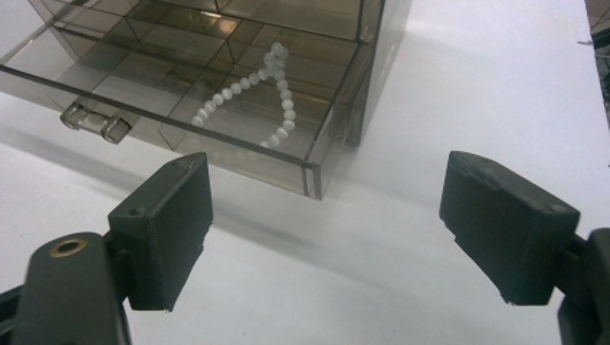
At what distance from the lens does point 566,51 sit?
0.819ft

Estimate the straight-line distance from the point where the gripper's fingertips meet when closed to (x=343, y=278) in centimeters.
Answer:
6.7

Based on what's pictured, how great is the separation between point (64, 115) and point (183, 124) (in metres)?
0.068

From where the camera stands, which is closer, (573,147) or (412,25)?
(573,147)

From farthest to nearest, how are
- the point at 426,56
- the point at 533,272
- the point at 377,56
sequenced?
the point at 426,56 → the point at 377,56 → the point at 533,272

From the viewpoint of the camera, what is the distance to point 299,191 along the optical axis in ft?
0.463

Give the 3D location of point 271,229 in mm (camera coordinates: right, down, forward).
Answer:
(-19, 32, 174)

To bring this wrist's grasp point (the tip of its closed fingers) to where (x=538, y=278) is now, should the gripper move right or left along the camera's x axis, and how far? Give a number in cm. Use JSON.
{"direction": "right", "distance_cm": 4.5}

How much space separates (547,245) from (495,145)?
0.503ft

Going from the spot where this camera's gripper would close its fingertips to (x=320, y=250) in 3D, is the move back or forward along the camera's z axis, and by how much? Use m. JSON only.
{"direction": "forward", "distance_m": 0.055}

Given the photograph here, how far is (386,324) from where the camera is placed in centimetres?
14.7

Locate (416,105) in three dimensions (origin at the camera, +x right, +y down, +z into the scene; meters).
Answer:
(0.080, -0.047, 0.222)

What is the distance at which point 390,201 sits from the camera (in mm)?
182

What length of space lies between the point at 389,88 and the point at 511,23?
0.142 m

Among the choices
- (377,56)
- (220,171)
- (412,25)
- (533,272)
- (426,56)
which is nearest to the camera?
(533,272)

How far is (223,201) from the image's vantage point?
0.606 feet

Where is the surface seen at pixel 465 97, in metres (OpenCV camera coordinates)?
(0.117, -0.055, 0.226)

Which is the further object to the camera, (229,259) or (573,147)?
(573,147)

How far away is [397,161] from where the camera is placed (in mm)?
197

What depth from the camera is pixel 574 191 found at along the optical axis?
0.594 feet

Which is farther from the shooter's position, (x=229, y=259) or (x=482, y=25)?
(x=482, y=25)

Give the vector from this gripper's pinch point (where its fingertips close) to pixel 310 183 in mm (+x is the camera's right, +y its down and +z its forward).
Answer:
(-7, -2, 17)

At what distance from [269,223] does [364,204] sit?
2.19 inches

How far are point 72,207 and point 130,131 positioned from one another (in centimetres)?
7.1

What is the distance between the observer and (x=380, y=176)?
7.54 inches

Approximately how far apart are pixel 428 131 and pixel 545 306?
11.5 cm

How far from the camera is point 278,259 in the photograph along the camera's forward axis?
165mm
